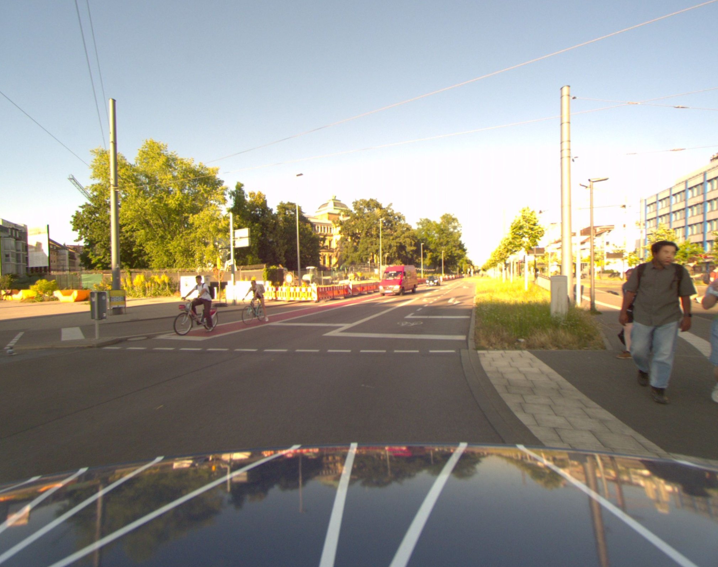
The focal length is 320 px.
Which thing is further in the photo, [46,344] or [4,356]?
[46,344]

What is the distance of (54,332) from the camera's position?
11853 mm

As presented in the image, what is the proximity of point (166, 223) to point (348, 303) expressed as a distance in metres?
38.5

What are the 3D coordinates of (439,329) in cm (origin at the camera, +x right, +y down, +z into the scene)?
(235, 136, 955)

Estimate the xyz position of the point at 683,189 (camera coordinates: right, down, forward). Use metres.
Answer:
(60.21, -17.57, 60.91)

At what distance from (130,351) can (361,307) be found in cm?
1096

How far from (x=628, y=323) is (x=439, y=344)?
3941 mm

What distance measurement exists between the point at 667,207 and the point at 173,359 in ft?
294

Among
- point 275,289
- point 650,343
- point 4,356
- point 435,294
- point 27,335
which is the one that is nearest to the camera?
point 650,343

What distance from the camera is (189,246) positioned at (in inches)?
1832

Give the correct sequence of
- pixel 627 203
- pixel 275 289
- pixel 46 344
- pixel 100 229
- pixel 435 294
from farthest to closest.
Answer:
1. pixel 100 229
2. pixel 435 294
3. pixel 275 289
4. pixel 627 203
5. pixel 46 344

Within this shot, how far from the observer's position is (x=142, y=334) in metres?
10.7

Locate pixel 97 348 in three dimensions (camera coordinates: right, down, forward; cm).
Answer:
(-647, 161, 790)

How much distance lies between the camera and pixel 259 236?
197 ft

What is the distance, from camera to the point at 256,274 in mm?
26738

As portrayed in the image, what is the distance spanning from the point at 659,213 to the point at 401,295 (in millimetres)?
74532

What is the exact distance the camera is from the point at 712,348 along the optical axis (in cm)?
343

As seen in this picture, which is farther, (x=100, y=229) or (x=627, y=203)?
(x=100, y=229)

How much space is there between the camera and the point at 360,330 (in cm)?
980

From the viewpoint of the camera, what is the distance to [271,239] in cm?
6205

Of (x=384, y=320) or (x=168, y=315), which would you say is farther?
(x=168, y=315)

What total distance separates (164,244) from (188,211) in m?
5.87

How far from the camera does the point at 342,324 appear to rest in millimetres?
11607
